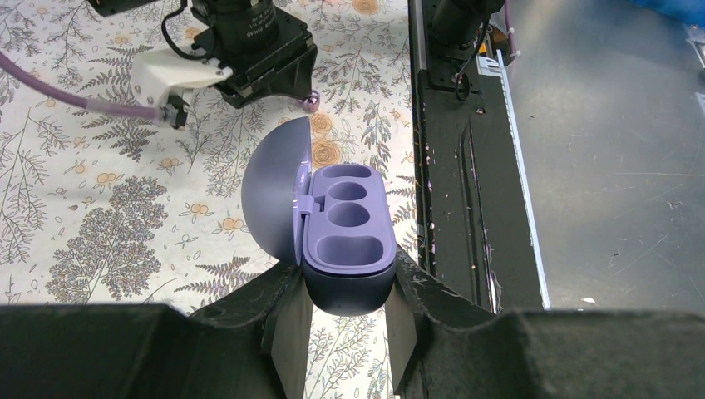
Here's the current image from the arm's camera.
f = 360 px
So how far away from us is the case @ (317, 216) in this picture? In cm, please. Around 11.1 cm.
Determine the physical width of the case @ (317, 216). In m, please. It's about 0.057 m across.
